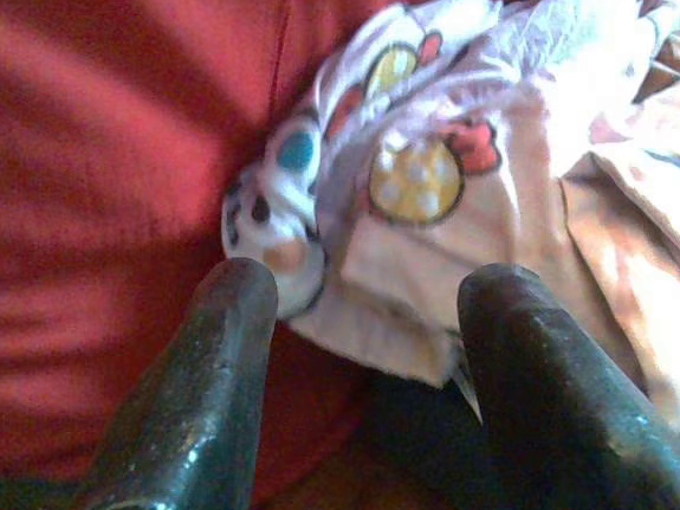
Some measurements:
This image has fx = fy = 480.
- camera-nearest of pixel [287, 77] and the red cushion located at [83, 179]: the red cushion located at [83, 179]
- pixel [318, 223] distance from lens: 0.319 metres
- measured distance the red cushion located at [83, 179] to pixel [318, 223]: 0.144 metres
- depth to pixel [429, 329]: 0.321 metres
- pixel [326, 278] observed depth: 0.321 metres
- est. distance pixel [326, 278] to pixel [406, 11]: 0.236 metres
